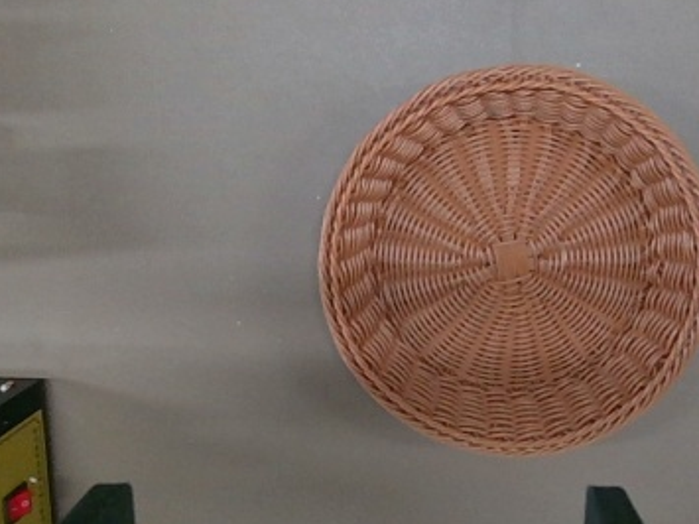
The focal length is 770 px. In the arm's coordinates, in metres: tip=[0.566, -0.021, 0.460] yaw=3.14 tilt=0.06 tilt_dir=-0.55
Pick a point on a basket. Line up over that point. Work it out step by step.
Basket: pixel (516, 259)
Going straight down, the gripper lands at: (433, 242)
Offset right in the image ≈ 0.066 m
Offset up in the image ≈ -0.013 m
Image right, in the arm's axes = (cos(yaw), sin(yaw)) = (cos(3.14), sin(3.14)) = (-1.000, 0.002)
Image up, in the arm's axes = (-sin(yaw), cos(yaw)) = (-0.002, -1.000)
Move = offset right * image right + offset up * image up = 0.066 * (-1.000, 0.002) + (-0.013) * (-0.002, -1.000) = (-0.066, 0.013) m
Goal = tip + move = (0.566, -0.021) + (-0.066, 0.013) = (0.500, -0.008) m
Distance to move = sqrt((-0.066)^2 + 0.013^2) = 0.067 m
Lined up to begin with (within 0.02 m)? 0.067 >= 0.02, so no
